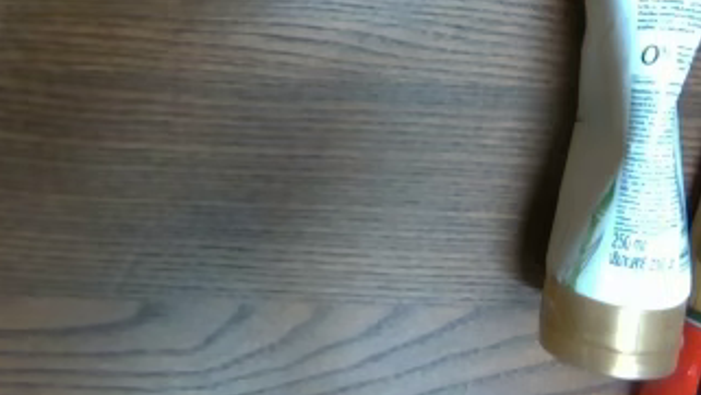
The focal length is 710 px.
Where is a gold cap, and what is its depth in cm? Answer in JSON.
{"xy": [616, 339], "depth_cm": 23.4}
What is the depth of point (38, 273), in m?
0.28
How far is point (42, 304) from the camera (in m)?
0.28
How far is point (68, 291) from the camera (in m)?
0.28
